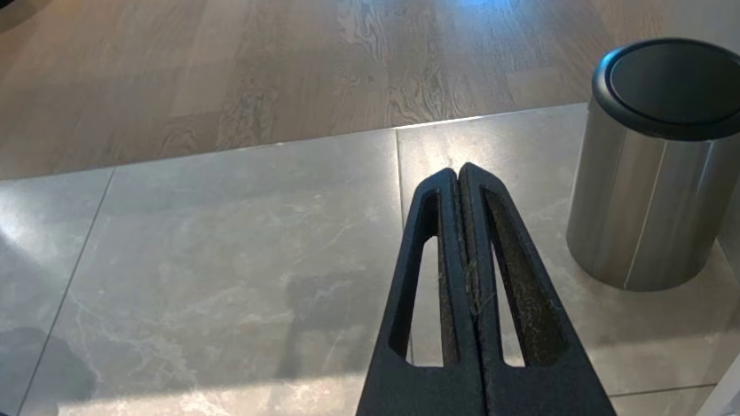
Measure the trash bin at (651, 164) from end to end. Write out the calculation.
True size: about 35.3 cm
Opposite edges: (607, 282), (698, 41)
Apparent size = sqrt((698 - 607)^2 + (282 - 41)^2) = 258 px
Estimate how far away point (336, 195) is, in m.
1.036
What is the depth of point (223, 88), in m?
1.308
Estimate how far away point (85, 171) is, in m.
1.165
